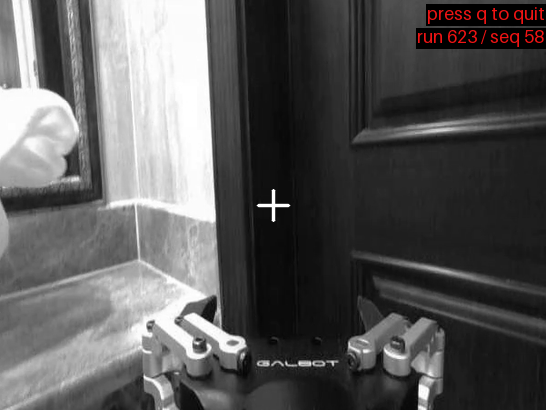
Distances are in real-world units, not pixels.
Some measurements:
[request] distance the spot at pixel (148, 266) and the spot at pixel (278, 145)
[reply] Approximately 438 millimeters.
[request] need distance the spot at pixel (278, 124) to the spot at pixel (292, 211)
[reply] Approximately 119 millimeters.
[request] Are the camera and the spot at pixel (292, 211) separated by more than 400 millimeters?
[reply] Yep.
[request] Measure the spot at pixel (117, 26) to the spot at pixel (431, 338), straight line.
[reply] Approximately 863 millimeters.
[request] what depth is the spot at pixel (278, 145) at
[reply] Approximately 515 millimeters.
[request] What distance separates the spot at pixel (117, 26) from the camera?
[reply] Approximately 755 millimeters.
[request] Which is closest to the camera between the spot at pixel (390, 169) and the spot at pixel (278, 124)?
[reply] The spot at pixel (390, 169).
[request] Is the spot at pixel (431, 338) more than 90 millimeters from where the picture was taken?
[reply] Yep.
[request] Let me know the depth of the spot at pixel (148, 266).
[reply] Approximately 742 millimeters.
